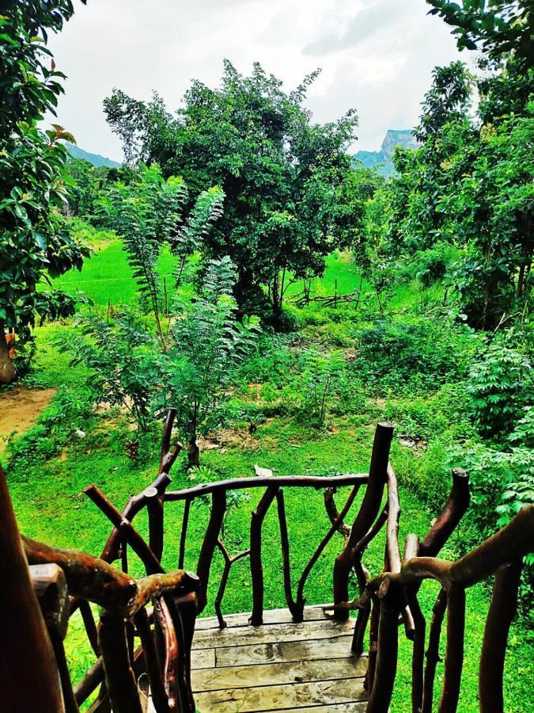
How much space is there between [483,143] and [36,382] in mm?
6896

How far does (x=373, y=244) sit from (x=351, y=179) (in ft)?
5.05

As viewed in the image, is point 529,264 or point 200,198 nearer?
point 200,198

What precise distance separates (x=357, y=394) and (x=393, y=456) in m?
1.62

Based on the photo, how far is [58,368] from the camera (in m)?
6.71

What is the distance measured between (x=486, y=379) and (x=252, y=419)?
8.80ft

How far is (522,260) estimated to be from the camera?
4.71m

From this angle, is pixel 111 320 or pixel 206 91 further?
pixel 206 91

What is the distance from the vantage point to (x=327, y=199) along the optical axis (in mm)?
6961

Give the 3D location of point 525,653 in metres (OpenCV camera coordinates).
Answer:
(1.46, 1.68, 2.24)

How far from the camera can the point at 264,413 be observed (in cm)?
539

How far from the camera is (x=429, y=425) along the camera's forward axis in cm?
476

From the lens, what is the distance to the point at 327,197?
6.96 meters

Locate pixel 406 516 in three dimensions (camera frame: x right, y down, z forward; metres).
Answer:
(1.21, 1.40, 3.45)

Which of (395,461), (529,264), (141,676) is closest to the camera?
(141,676)

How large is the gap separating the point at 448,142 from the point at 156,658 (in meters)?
6.12

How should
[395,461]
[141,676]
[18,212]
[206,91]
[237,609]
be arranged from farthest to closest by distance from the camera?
[206,91] > [395,461] > [18,212] > [237,609] > [141,676]

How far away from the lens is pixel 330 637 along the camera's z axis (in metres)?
1.74

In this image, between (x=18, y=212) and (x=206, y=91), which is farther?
(x=206, y=91)

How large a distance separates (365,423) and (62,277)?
11.1 m

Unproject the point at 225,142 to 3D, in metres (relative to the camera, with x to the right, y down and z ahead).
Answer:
(-0.65, -3.38, 6.25)

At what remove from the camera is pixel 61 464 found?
4.32 m

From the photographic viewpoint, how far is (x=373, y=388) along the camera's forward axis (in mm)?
5930
